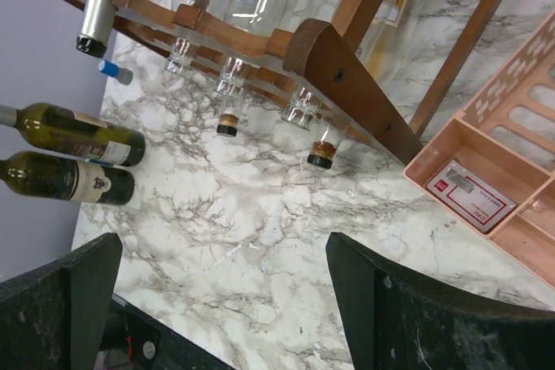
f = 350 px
Which direction, left or right, aligns the end effector with the rack at (307, 58)?
[a] left
[b] right

[b]

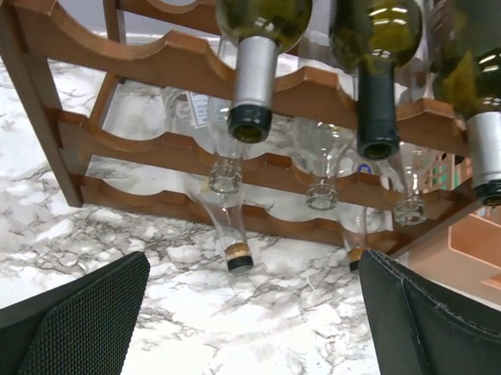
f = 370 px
Which direction, left or right, aligns the end effector with the dark green wine bottle at (375, 34)?
[a] left
[b] right

[b]

